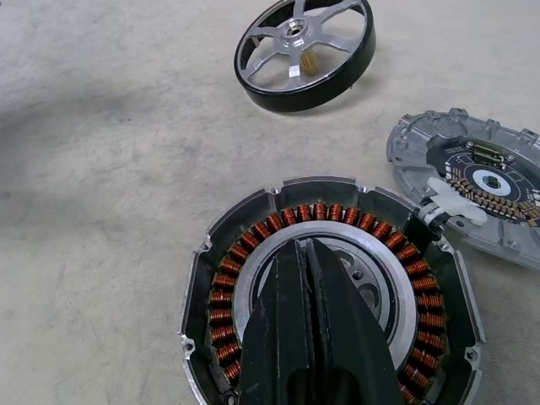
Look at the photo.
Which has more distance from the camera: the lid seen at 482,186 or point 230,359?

The lid seen at 482,186 is further.

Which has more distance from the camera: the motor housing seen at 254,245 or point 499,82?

Point 499,82 is further.

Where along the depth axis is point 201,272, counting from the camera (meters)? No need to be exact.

It's roughly 0.11 meters from the lens.

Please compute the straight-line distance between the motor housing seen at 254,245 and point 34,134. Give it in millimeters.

Somewhere around 172 millimeters.

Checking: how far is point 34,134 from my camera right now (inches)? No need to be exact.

About 8 inches.

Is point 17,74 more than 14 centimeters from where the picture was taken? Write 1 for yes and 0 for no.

1

